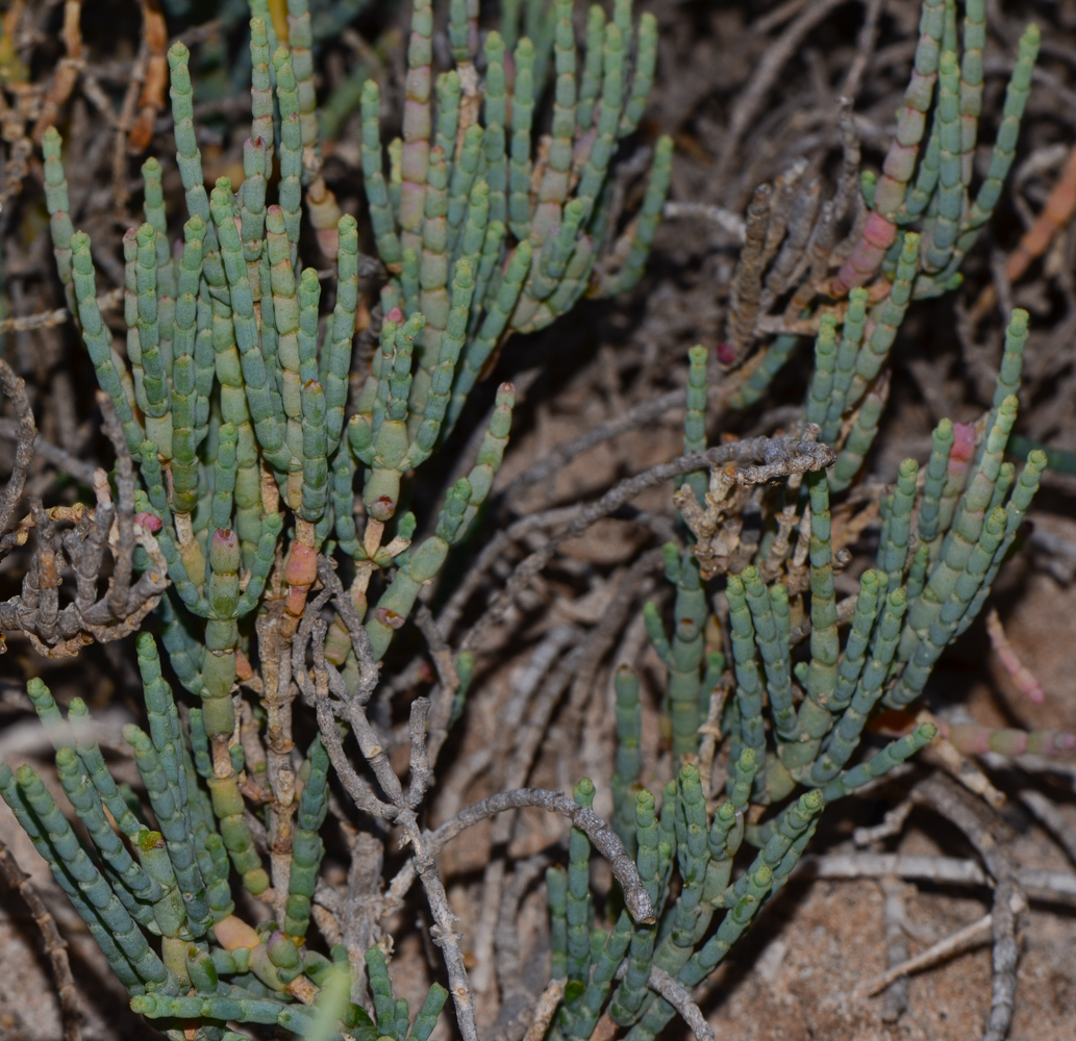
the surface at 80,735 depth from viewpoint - 0.277m
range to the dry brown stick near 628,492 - 0.333m
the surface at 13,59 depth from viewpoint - 0.385m
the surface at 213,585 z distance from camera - 0.298m
